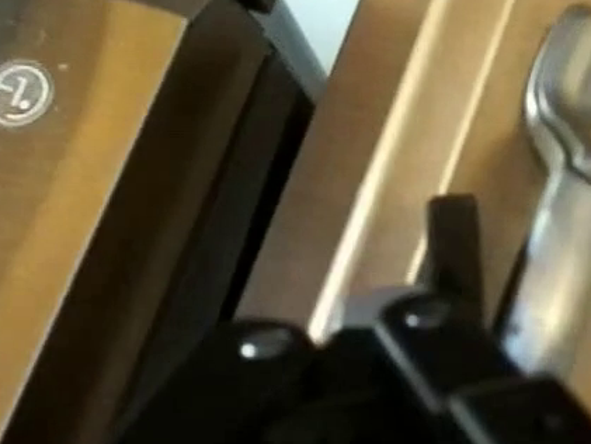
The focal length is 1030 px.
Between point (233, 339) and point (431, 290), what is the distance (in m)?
0.030

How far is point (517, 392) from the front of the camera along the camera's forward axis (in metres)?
0.100

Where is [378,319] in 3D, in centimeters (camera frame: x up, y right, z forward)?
(-1.2, 1.0, 12.4)

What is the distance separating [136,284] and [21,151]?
1.87 inches

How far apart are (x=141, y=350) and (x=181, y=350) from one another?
0.097 ft

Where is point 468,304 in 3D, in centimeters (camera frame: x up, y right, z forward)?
(-1.1, 2.2, 13.0)

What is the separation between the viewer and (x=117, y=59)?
0.274 m

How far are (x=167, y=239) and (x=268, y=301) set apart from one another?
6.5cm

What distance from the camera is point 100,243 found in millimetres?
269

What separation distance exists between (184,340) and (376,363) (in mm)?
217

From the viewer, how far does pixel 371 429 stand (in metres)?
0.119

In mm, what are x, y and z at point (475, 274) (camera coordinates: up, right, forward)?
(-7, 24, 136)

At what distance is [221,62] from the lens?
29.5cm

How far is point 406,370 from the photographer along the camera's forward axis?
114 millimetres

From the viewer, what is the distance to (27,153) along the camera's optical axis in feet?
0.897

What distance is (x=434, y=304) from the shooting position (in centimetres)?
12.5

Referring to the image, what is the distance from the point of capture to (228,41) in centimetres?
29.4
